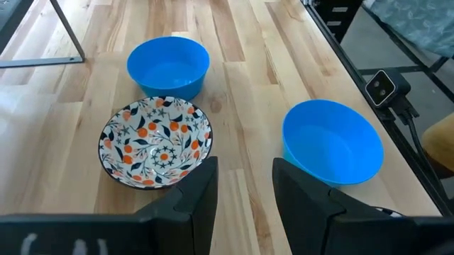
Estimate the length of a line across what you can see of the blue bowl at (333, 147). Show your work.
Real size ~ 12.1 cm
Opposite edges: (286, 115), (379, 169)
Size in the image = sqrt((379 - 286)**2 + (169 - 115)**2) = 108 px
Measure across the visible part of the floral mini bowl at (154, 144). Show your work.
Real size ~ 11.8 cm
Opposite edges: (111, 176), (197, 107)
Size in the image = sqrt((197 - 111)**2 + (176 - 107)**2) = 110 px
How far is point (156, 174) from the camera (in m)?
0.271
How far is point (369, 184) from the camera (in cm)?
29.3
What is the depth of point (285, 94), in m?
0.378
